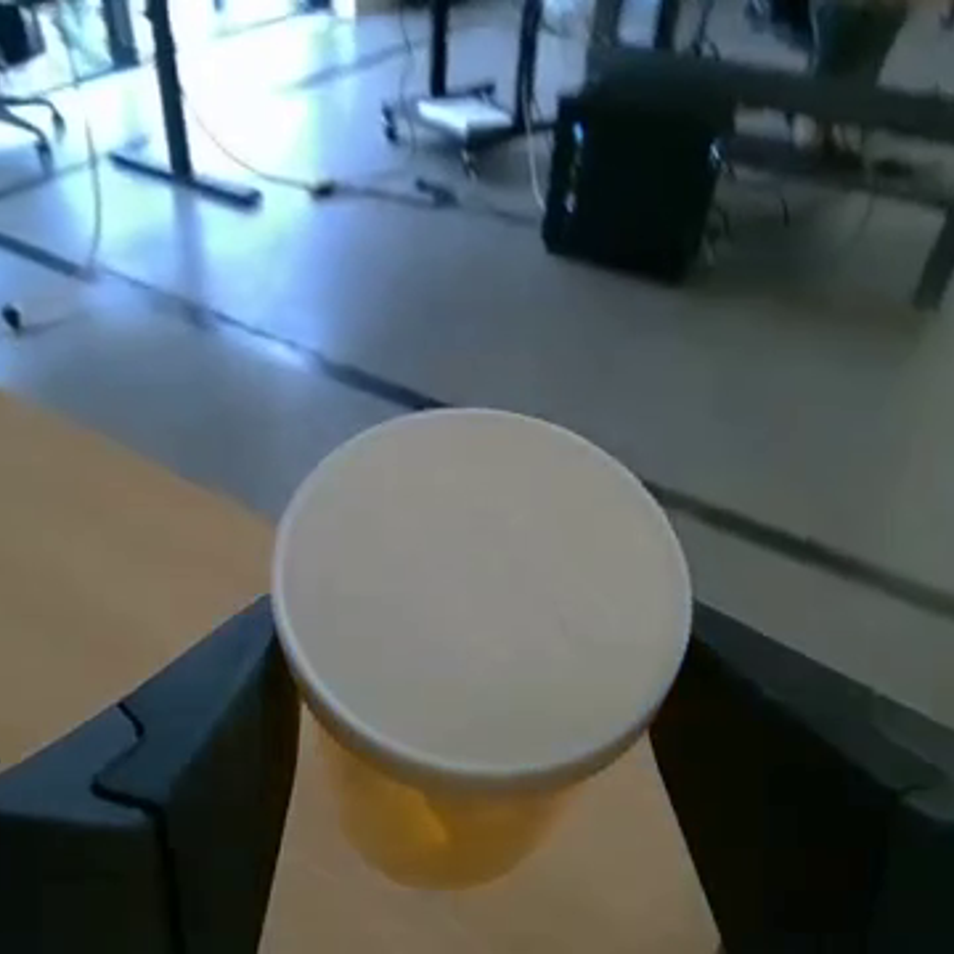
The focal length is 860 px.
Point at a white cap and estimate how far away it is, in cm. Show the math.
Pixel: (483, 605)
Edge pixels: (274, 598), (690, 598)
Size in pixels = 690 - 274 = 416 px
True size ≈ 4.4 cm
Depth = focal length * true size / size in pixels = 860 * 4.4 / 416 = 9.1 cm
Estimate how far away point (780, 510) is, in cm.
166.2
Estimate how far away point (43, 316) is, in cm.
222.9
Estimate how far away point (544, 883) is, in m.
0.208
